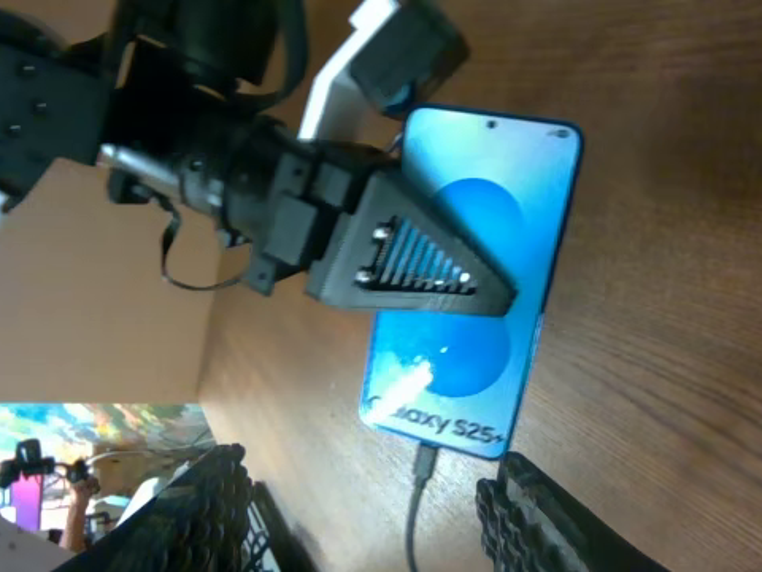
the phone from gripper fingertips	0.156 meters
